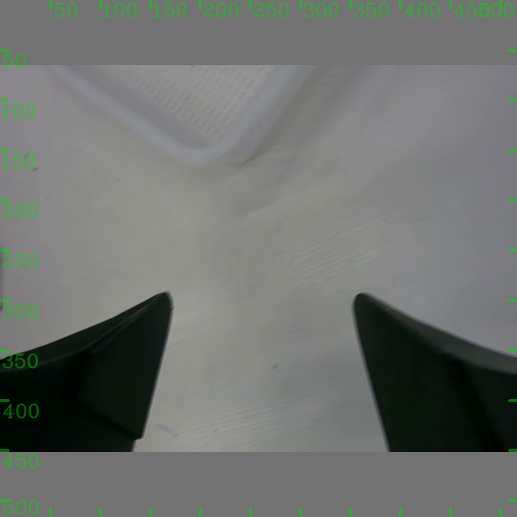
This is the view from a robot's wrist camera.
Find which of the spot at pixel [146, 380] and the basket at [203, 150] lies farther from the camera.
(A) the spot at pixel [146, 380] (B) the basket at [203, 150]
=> B
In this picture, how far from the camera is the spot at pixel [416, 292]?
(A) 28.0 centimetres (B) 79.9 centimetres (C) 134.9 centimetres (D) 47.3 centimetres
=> A
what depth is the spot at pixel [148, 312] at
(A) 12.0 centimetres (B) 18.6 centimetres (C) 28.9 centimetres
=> A
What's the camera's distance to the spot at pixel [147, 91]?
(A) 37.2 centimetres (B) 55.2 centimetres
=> A
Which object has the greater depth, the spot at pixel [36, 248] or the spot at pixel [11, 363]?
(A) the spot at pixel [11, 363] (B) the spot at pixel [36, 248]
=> B
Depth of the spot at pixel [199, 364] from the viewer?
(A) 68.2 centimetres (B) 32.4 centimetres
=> B
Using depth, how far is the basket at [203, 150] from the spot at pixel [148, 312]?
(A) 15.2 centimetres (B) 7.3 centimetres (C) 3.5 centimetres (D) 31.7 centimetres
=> A
